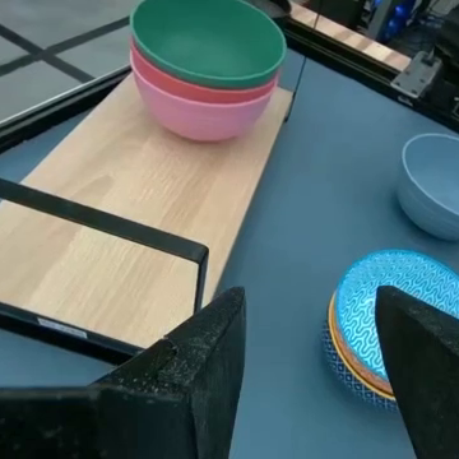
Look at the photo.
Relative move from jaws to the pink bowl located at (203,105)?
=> 7.6 cm to the left / 3.7 cm up / 30.1 cm forward
